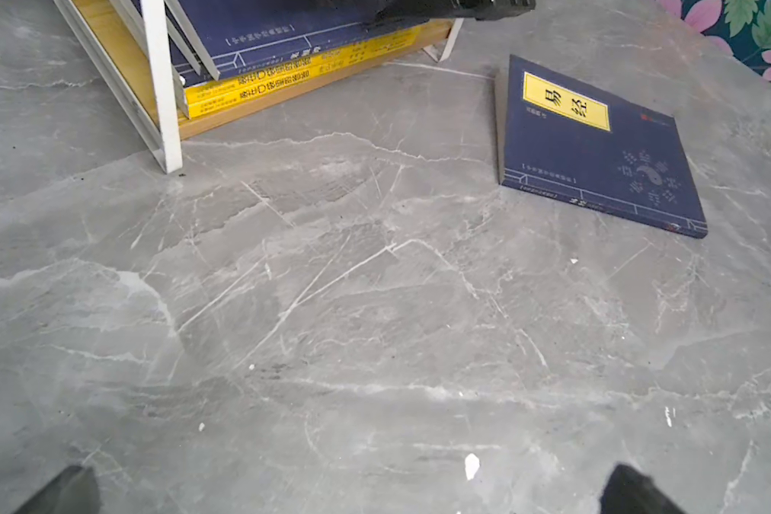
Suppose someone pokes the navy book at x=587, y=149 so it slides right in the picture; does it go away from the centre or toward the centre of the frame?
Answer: Away from the centre.
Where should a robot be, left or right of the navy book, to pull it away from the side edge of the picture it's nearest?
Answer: Left.
